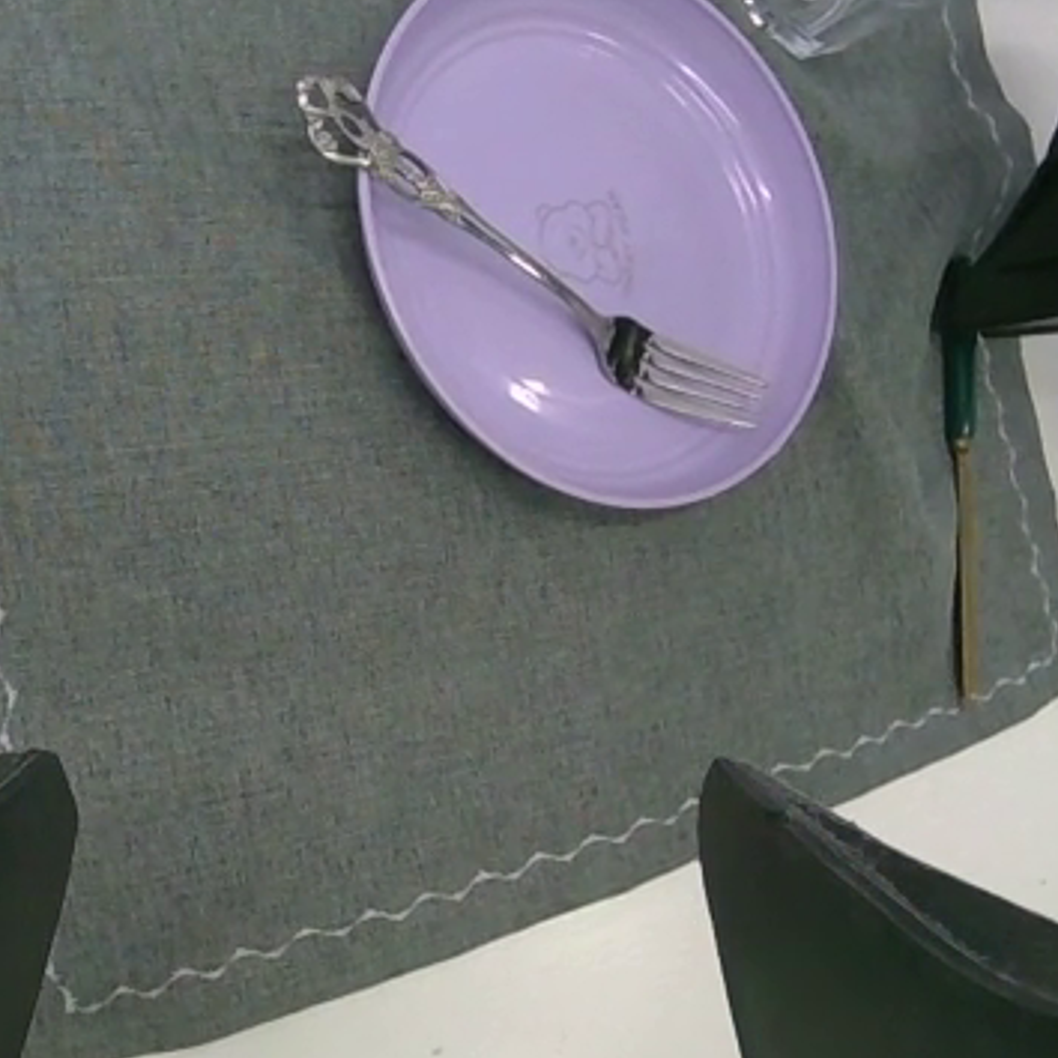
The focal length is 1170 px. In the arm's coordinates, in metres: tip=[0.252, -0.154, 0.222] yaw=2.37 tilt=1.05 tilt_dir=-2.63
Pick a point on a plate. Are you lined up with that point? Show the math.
Plate: pixel (703, 127)
Spot straight below the gripper: (86, 755)
Gap right in the image ≈ 0.223 m
Gap up in the image ≈ 0.242 m
Image right, in the arm's axes = (cos(yaw), sin(yaw)) = (cos(2.37), sin(2.37)) = (-0.717, 0.697)
Image up, in the arm's axes = (-sin(yaw), cos(yaw)) = (-0.697, -0.717)
Move = gap right × image right + gap up × image up = 0.223 × (-0.717, 0.697) + 0.242 × (-0.697, -0.717) = (-0.329, -0.018) m
Goal = tip + move = (0.252, -0.154) + (-0.329, -0.018) = (-0.077, -0.172) m
Distance to move = √((-0.329)² + (-0.018)²) = 0.329 m
Lined up (within 0.02 m)? 0.329 ≥ 0.02, so no
